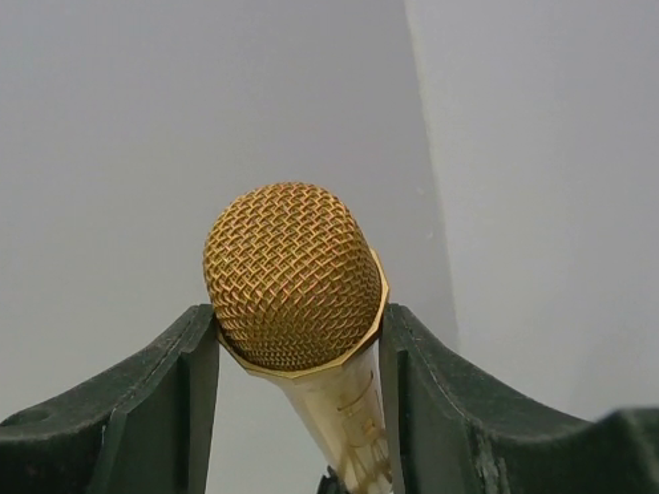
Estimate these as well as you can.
**I want the one farther from the camera, the spot at pixel <614, 250> or the spot at pixel <348, 300>.**
spot at pixel <614, 250>

**Camera distance of the spot at pixel <650, 210>? Answer in millimetres. Leave out the unit.**
264

**From this vantage point, how far off is the spot at pixel <490, 170>? Answer in millimetres. Leave out the unit.**
352

**The spot at pixel <647, 316> — depth? Answer in millimetres. Leave out the unit.**
298

